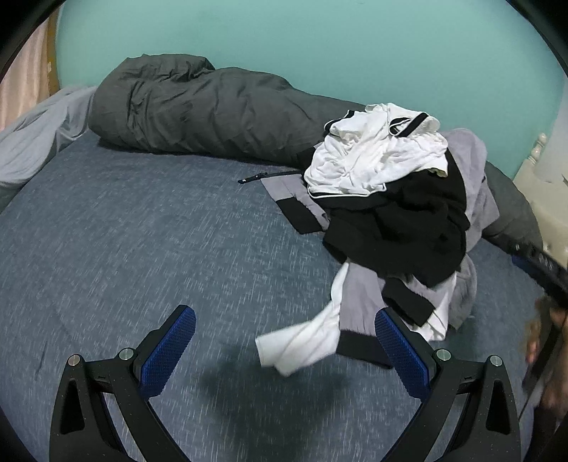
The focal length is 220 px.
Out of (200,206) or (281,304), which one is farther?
(200,206)

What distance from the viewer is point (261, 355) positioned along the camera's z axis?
0.21m

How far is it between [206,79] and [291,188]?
0.37 metres

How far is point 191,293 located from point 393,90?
876 mm

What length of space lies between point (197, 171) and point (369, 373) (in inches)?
19.25

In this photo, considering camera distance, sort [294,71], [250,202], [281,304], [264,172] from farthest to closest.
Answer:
1. [294,71]
2. [264,172]
3. [250,202]
4. [281,304]

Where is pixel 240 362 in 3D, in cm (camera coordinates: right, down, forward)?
(-5.0, 15.2, 21.6)

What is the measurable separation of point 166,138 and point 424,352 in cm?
55.0

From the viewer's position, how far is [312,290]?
12.05 inches

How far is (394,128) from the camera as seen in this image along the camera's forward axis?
39.8cm

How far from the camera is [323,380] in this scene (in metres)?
0.22

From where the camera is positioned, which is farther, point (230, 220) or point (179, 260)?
point (230, 220)

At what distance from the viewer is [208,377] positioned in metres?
0.20

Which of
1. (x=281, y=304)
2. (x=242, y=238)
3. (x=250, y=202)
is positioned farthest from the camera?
(x=250, y=202)

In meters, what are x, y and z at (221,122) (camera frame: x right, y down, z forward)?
(-0.130, -0.228, 0.406)

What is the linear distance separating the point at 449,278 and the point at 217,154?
53.5 centimetres

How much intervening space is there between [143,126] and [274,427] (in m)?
0.62

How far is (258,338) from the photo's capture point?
22.9 cm

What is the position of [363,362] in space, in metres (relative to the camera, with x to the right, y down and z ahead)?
(0.109, 0.178, 0.243)

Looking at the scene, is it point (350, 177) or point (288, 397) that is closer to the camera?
point (288, 397)

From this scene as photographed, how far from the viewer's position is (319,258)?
35.0 centimetres

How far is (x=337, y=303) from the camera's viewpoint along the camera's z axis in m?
0.29

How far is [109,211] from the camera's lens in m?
0.32
